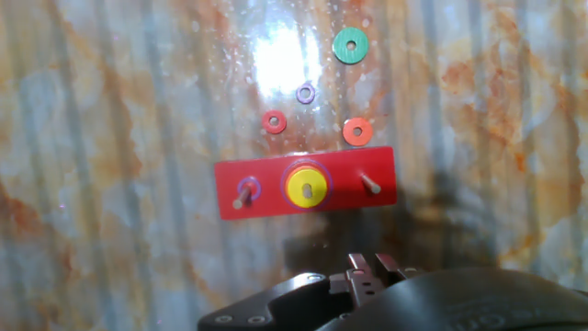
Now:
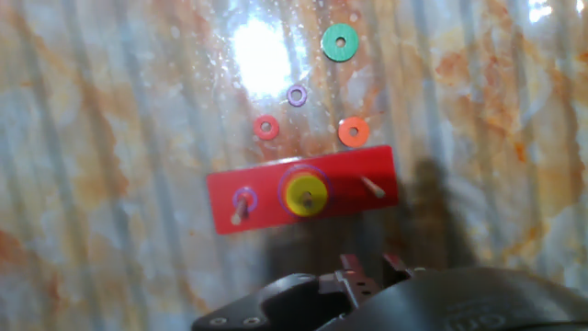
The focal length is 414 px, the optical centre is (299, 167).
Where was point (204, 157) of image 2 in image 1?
[214, 146]
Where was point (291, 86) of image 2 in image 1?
[301, 85]
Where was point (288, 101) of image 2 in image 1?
[296, 98]
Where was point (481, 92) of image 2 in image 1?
[485, 102]
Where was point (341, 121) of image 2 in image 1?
[346, 121]
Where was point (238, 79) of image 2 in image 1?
[251, 74]
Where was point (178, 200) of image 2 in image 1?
[187, 185]
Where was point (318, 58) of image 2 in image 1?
[329, 59]
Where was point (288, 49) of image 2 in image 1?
[300, 48]
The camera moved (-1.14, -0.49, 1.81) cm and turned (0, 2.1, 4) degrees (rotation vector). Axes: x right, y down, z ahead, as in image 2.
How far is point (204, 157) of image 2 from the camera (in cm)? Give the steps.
Same point in image 1: (214, 146)
Lens distortion: small
Corrected for the turn = (214, 146) rotated by (0, -2.1, -4) degrees = (197, 152)
Parallax in x = 197 - 204 = -7 px, too small to triangulate
Depth ≈ 40.1 cm
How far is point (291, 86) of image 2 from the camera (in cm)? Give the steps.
Same point in image 1: (301, 85)
Lens distortion: small
Corrected for the turn = (301, 85) rotated by (0, -2.1, -4) degrees = (280, 86)
Parallax in x = 280 - 291 = -11 px
Pixels from centre = 280 - 299 = -19 px
Depth = (focal length · move right - pixels from centre · move ahead) / parallax = (414 · (-1.14) - (-19) · 1.81) / (-11) = (-471.96 - (-34.39)) / (-11) = -437.57 / (-11) = 39.8 cm
